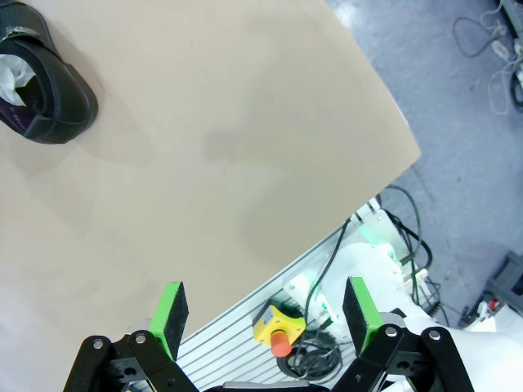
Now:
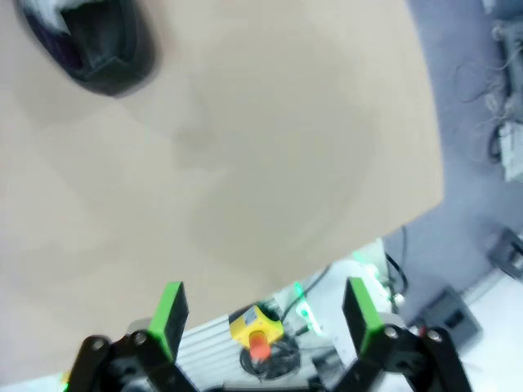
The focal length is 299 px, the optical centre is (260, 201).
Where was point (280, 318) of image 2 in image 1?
[303, 315]
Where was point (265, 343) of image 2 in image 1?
[286, 341]
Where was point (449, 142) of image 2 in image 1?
[469, 102]
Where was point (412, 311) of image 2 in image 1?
[477, 284]
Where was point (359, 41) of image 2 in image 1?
[258, 26]
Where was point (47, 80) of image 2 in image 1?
[26, 143]
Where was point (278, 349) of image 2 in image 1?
[314, 348]
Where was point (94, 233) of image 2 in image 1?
[89, 255]
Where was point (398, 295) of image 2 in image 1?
[421, 270]
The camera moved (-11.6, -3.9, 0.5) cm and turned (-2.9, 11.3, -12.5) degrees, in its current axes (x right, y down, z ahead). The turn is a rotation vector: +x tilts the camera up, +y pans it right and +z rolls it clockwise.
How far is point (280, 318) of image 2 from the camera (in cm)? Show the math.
Match in image 1: (303, 315)
Lens distortion: too large to triangulate
Depth by eye: about 58.5 cm
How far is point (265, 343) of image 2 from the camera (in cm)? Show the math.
Match in image 1: (286, 341)
Lens distortion: too large to triangulate
Depth by eye: about 50.3 cm
